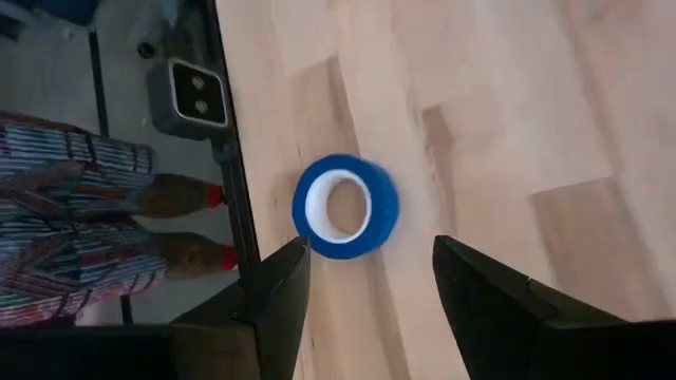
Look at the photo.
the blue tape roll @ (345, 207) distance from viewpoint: 22.9 cm.
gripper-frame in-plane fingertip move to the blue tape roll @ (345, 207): Left: 1.0 cm, down: 3.5 cm.
